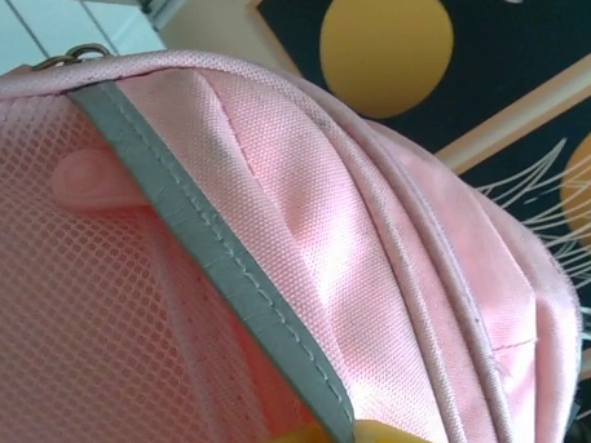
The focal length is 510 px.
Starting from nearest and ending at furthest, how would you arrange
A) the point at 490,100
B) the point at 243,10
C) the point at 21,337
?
the point at 21,337 < the point at 490,100 < the point at 243,10

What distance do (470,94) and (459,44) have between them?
0.06 m

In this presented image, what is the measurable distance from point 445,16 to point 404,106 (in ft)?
0.40

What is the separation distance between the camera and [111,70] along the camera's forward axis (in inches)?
4.36

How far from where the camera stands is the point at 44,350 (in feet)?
0.35

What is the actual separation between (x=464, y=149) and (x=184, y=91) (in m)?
0.62

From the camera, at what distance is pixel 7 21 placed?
0.54 meters

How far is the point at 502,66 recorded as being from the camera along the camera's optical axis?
62.7 centimetres

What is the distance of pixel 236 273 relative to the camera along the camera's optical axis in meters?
0.09

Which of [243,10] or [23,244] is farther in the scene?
[243,10]

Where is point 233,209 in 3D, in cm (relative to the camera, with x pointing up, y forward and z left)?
(0.2, 10.7, 1.3)

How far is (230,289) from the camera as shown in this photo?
0.275 ft

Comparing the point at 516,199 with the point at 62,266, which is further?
the point at 516,199

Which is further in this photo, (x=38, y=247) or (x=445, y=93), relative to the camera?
(x=445, y=93)

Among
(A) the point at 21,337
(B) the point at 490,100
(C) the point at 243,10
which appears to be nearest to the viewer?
(A) the point at 21,337

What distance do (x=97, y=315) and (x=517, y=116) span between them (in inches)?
25.10

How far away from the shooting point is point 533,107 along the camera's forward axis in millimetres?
624

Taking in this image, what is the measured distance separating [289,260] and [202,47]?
74.7cm

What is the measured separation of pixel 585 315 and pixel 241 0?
2.057ft

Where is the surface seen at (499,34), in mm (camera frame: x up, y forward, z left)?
(228, 619, -249)

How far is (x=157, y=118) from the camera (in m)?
0.11

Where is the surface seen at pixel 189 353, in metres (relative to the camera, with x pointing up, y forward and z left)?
(-0.028, 0.107, 0.022)

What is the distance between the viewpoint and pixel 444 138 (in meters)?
0.68
